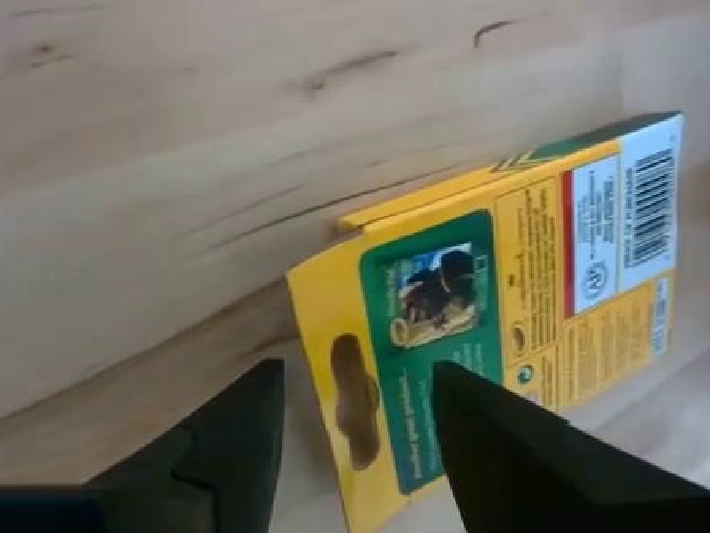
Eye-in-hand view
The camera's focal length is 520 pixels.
### Hey, is the hand aimed at the yellow-and-green Crayola crayon box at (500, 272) to within about 0.02 metres?
No

### Ignoring left-right and up-down, how far ahead of the fingers along the approach axis is the yellow-and-green Crayola crayon box? I need it in metres. Tell me briefly.
0.011 metres forward.

